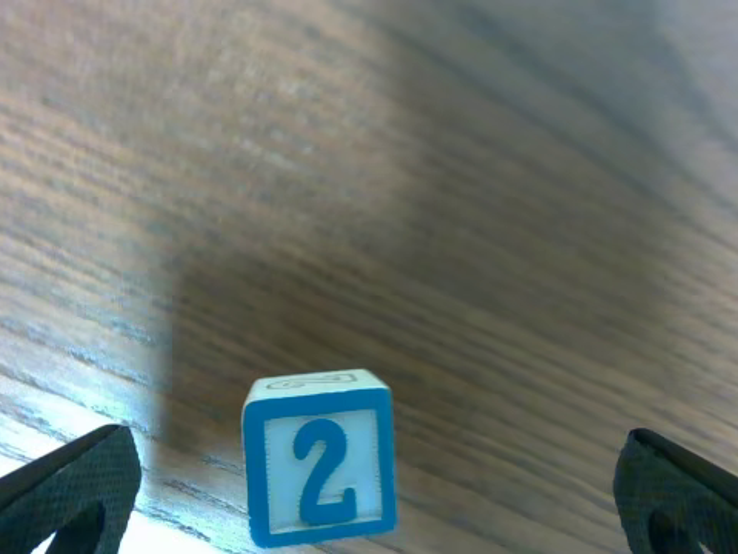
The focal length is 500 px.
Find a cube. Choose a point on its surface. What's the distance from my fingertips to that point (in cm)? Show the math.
Where the fingertips would meet: pixel (368, 454), depth ~ 9.5 cm
Cube: pixel (315, 414), depth ~ 9.8 cm
Ahead = object depth - fingertip depth = 9.8 - 9.5 = 0.3 cm
Right of the fingertips ~ -1.0 cm
Down from the fingertips ~ -0.7 cm
Total distance = sqrt(ahead**2 + right**2 + down**2) = sqrt(0.3**2 + (-1.0)**2 + (-0.7)**2) = 1.3 cm
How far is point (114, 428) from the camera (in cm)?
9.0
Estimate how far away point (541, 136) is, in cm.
14.8
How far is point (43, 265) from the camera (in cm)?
12.3
